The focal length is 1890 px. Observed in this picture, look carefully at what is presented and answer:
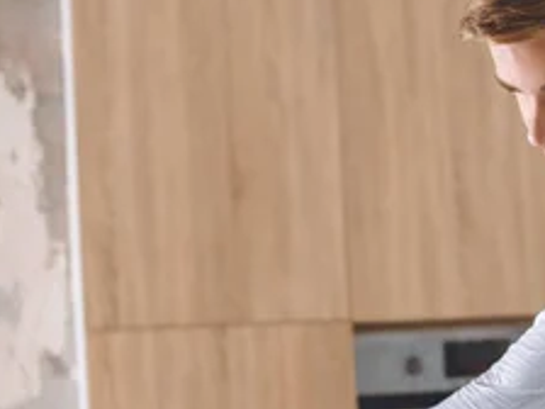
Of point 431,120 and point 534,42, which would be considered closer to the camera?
point 534,42

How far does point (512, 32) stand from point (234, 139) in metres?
2.57

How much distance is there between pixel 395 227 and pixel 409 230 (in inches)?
1.4

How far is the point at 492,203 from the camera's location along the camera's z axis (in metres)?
4.45

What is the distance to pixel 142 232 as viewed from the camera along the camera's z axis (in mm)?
4279

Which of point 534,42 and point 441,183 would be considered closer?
point 534,42

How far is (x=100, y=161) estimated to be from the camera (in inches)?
168

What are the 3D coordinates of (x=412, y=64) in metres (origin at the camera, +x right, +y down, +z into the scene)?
(0.33, -0.33, 4.45)

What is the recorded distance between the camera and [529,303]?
175 inches

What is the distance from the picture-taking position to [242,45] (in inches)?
172

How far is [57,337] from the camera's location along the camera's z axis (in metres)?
4.73

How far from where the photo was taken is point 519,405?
2121mm

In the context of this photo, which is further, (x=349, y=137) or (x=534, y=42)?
(x=349, y=137)

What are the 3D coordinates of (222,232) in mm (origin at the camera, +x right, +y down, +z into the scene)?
(-113, 64, 4311)

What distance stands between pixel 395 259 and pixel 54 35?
1.08m

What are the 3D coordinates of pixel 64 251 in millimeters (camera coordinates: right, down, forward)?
(-517, 119, 4757)

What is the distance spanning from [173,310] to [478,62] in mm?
935

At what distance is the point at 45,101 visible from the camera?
4794 millimetres

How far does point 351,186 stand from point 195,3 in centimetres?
55

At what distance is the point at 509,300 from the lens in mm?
4436

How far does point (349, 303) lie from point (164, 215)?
470 millimetres
